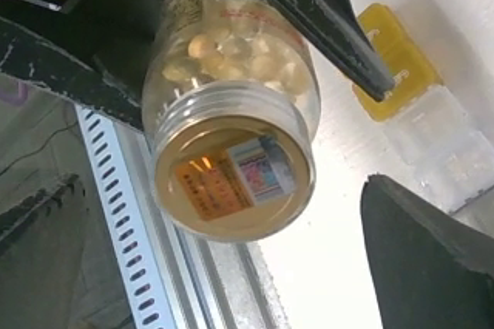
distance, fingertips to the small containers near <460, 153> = 0.189 meters
